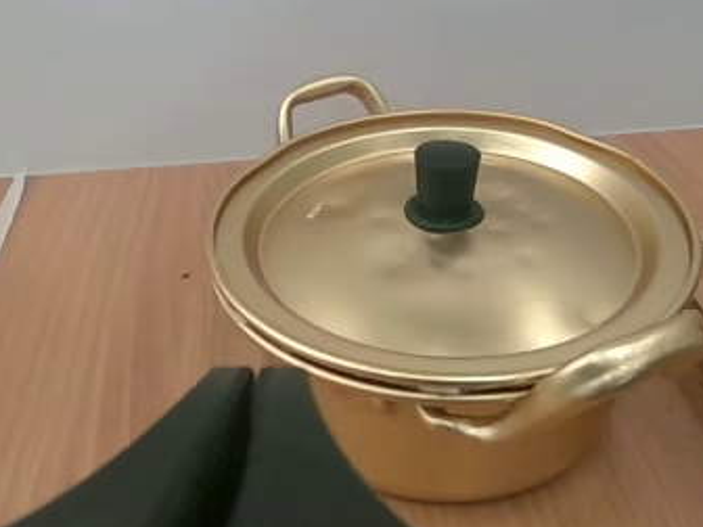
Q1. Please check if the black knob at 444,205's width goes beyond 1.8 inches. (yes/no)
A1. no

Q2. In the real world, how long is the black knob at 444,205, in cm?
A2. 3.1 centimeters

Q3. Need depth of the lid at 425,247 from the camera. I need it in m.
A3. 0.270 meters

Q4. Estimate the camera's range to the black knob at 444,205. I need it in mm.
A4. 276 millimeters

